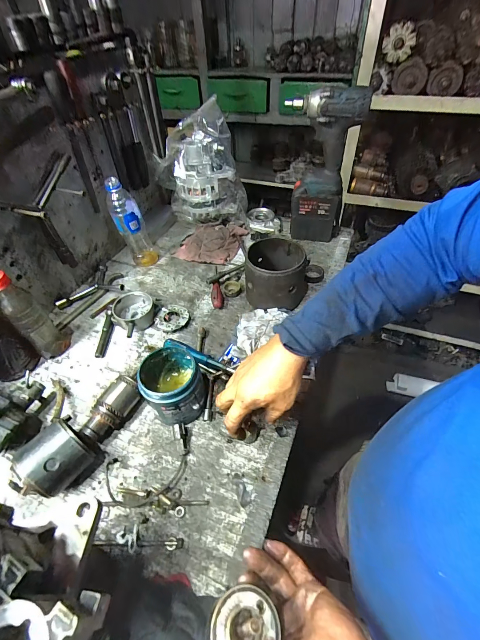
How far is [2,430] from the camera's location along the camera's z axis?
0.43 m

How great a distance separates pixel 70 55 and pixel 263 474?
2.641 ft

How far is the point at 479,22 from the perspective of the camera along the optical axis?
82.0cm

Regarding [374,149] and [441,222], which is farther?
[374,149]

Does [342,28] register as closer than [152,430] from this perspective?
No

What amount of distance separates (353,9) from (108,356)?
1.55 meters

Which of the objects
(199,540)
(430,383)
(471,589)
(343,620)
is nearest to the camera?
(471,589)

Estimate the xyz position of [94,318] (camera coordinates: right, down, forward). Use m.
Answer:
(-0.321, -0.003, 0.659)

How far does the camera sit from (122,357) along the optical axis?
585 mm

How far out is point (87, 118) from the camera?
60.4cm

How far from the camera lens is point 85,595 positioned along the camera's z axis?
7.99 inches

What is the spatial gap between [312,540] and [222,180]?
46.83 inches

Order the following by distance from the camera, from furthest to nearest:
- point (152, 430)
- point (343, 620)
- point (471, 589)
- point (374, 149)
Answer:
point (374, 149) > point (152, 430) > point (343, 620) > point (471, 589)

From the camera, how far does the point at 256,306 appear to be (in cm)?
63.4

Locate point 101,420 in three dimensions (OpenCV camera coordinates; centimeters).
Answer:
(-21.2, 15.3, 45.7)

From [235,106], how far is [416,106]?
0.81 meters

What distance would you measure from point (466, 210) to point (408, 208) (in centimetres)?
100.3

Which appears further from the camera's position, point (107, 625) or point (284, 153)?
point (284, 153)

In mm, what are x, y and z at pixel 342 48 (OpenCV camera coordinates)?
(401, -1059, 1167)

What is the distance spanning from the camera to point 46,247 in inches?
24.35

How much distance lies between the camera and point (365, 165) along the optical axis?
3.782ft

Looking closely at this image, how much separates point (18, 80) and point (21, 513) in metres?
0.66

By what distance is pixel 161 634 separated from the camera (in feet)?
1.00
